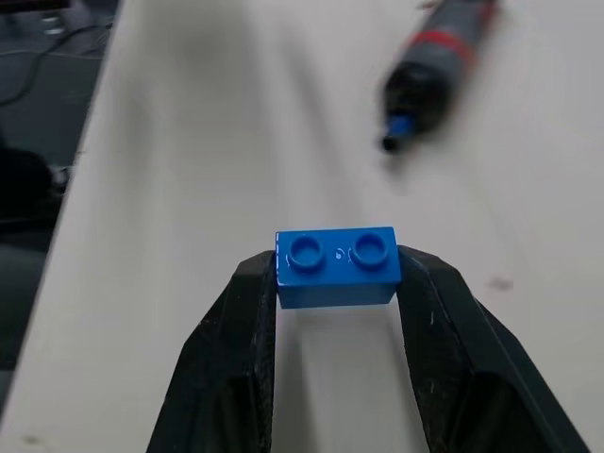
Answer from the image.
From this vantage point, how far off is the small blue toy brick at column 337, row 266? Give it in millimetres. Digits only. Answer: 92
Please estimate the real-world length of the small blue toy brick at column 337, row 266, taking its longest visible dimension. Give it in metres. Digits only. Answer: 0.030
